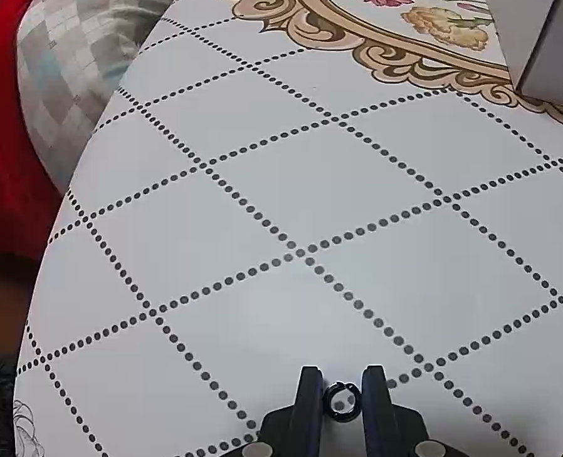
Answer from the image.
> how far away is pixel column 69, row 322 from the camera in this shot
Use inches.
6.0 inches
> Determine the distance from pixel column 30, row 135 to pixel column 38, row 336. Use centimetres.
21.2 centimetres
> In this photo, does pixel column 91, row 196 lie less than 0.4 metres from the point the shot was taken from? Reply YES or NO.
YES
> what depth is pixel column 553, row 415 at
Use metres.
0.104 metres
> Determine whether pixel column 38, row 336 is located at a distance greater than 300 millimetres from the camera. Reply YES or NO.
NO
